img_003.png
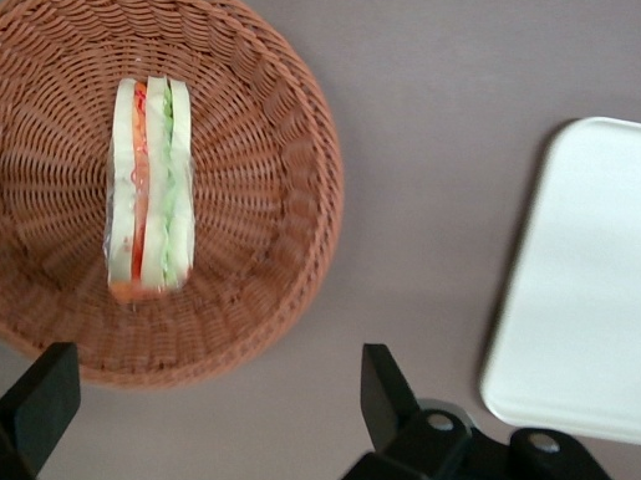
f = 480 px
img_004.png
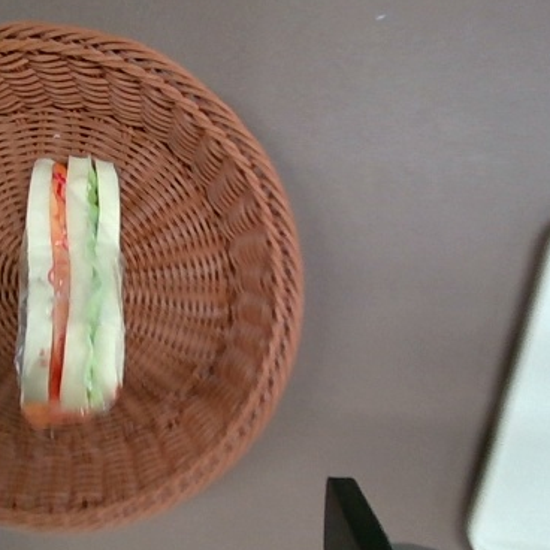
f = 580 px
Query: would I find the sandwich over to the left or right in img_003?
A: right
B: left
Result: B
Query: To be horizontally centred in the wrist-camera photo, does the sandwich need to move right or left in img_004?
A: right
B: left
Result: A
